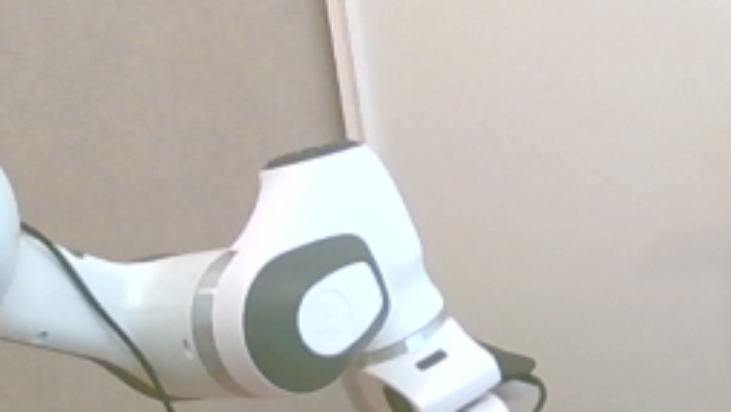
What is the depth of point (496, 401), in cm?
73.4
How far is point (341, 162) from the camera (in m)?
0.70
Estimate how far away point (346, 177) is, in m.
0.71
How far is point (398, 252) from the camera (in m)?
0.73
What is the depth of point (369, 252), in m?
0.70
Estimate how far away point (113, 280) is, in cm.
70.9
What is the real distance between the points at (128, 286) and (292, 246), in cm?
11.9
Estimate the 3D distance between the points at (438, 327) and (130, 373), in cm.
20.0
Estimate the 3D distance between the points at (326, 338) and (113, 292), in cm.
14.4
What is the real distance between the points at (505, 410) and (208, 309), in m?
0.20
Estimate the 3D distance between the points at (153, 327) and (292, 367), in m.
0.10
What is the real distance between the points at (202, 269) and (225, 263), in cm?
2.2
